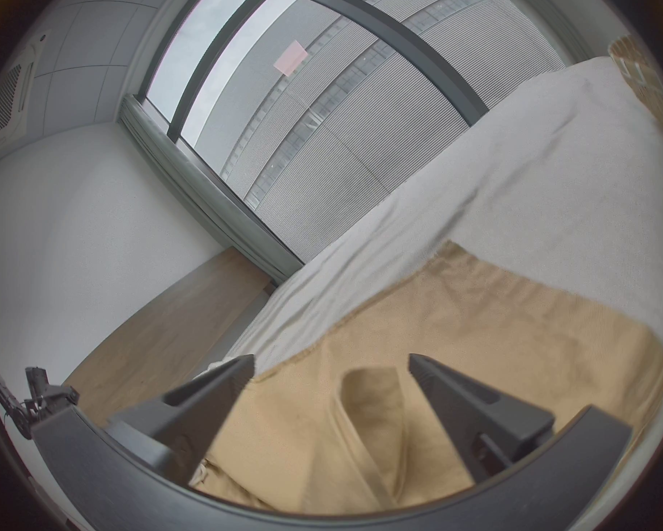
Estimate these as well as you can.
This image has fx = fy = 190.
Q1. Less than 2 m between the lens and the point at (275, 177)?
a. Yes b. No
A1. a.

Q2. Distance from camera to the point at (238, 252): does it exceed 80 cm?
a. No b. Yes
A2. b.

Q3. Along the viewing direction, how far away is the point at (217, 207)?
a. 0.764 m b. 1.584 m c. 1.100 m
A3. c.

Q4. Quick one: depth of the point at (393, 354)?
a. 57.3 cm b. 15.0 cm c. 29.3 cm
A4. b.

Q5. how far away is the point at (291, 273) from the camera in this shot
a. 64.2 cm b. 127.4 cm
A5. b.

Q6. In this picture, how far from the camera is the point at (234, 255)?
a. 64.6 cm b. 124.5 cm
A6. b.

